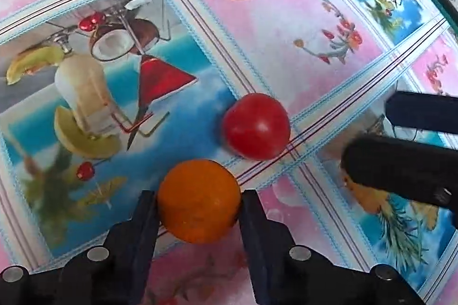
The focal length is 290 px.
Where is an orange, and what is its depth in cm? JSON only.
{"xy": [198, 196], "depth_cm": 10.8}
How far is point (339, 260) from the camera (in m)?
0.134
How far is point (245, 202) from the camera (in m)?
0.110
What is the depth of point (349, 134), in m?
0.165
